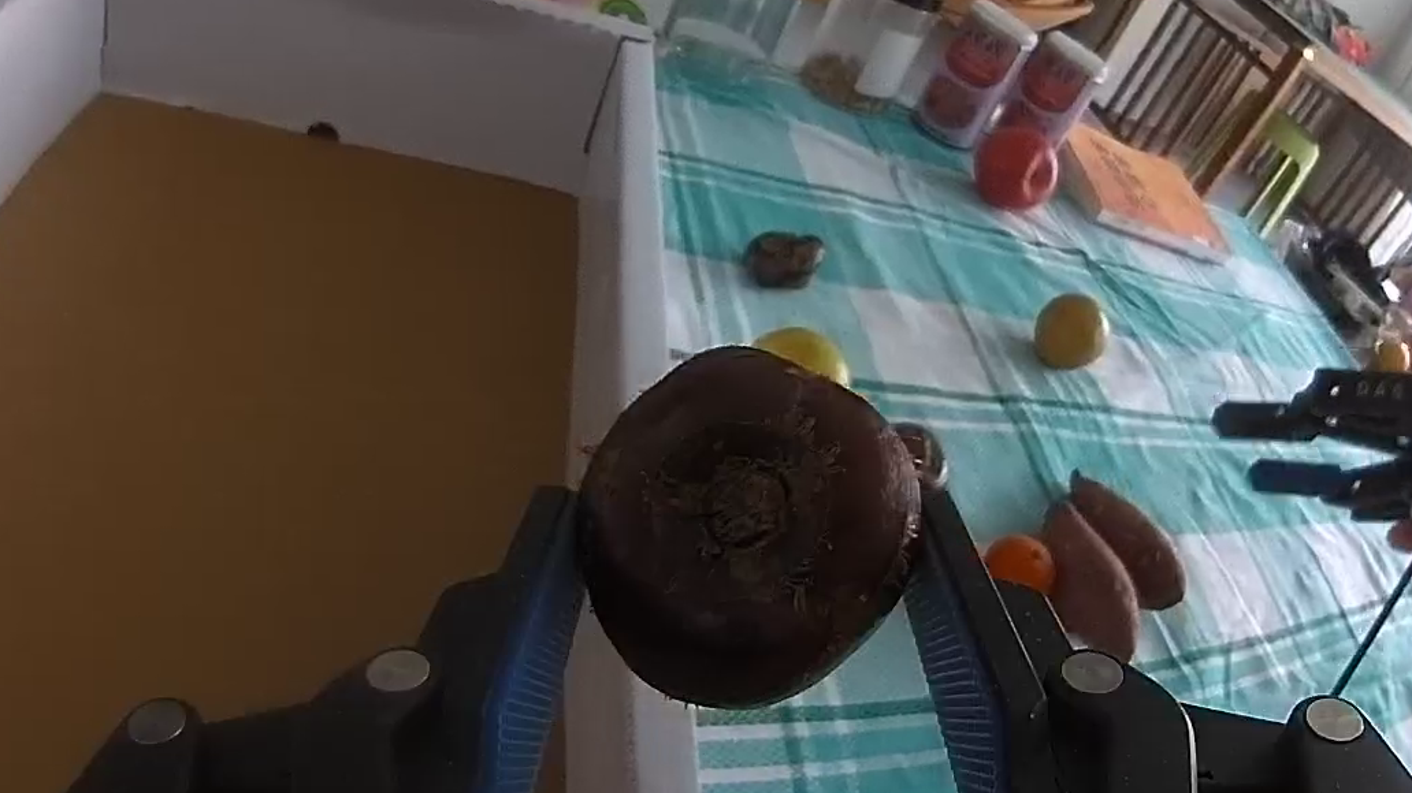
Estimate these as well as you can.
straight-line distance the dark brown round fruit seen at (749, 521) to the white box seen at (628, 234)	20 cm
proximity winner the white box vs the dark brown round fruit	The dark brown round fruit
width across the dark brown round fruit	5 cm
